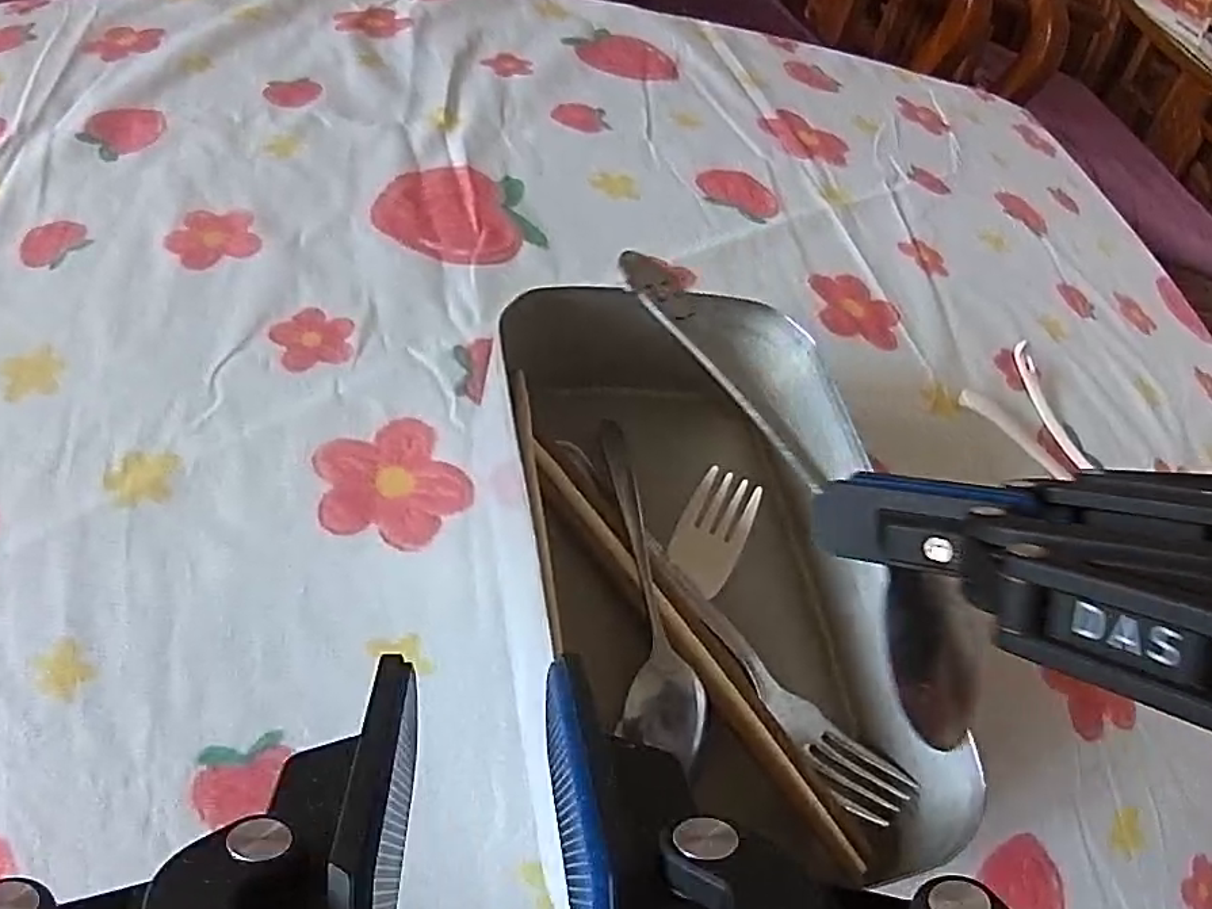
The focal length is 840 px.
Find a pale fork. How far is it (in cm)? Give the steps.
Position in the image: (715, 526)
Edges: (688, 580), (739, 479)
Size in pixels = √((739 − 688)² + (580 − 479)²) = 113 px
Physical size ≈ 4.0 cm
Distance from the camera = focal length × physical size ÷ size in pixels = 840 × 4.0 ÷ 113 = 29.7 cm
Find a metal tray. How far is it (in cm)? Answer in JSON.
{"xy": [588, 350], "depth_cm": 31.0}
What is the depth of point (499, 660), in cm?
26.0
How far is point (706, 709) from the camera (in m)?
0.242
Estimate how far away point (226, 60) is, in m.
0.459
